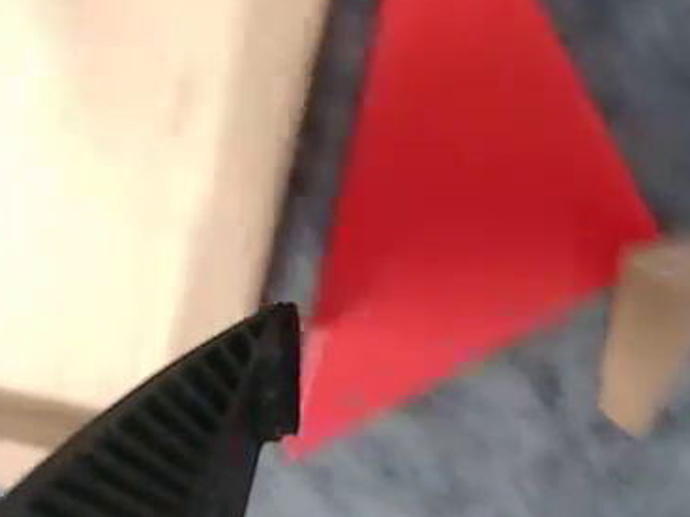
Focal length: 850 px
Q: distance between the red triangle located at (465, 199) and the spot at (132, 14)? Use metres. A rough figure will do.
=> They're about 0.06 metres apart.
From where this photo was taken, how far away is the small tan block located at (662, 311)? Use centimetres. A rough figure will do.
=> I'd say 13 centimetres.
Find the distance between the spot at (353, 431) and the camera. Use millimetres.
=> I'd say 150 millimetres.
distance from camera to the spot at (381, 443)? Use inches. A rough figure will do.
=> 6 inches.
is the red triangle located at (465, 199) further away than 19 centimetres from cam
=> Nope.
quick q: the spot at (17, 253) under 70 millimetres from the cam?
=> Nope.
